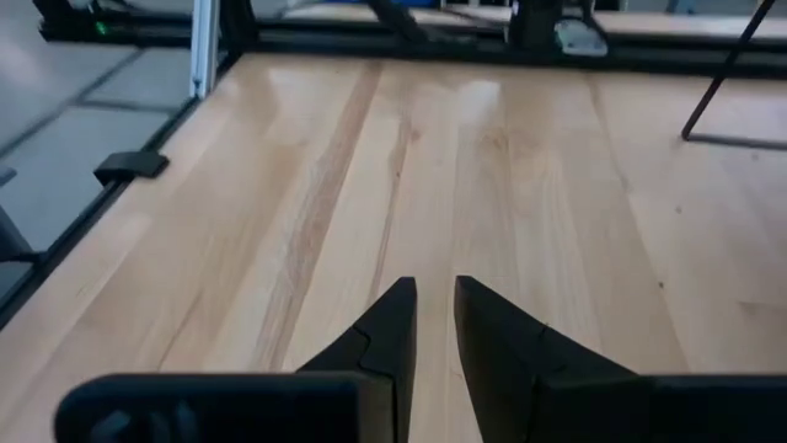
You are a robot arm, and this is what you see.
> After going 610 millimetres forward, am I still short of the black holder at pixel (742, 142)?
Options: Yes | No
No
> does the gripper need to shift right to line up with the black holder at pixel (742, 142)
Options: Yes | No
Yes
